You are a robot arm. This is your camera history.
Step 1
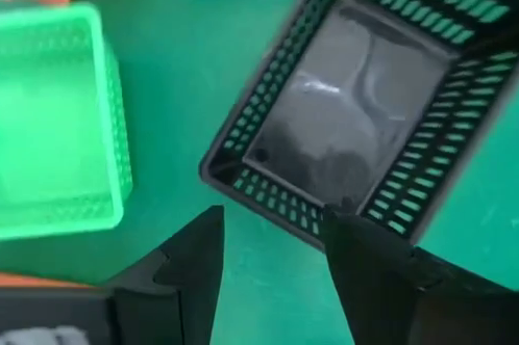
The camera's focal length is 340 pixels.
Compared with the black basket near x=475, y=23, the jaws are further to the left in the image.
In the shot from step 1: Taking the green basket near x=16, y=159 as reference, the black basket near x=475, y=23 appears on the right side in the photo.
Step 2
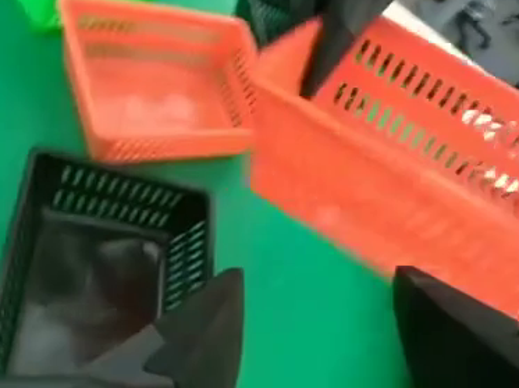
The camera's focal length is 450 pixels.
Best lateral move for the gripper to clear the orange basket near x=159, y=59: right.
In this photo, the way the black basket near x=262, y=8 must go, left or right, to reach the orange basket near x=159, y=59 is left.
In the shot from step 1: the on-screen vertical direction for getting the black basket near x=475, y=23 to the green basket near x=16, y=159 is down
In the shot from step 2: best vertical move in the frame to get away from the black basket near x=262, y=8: down
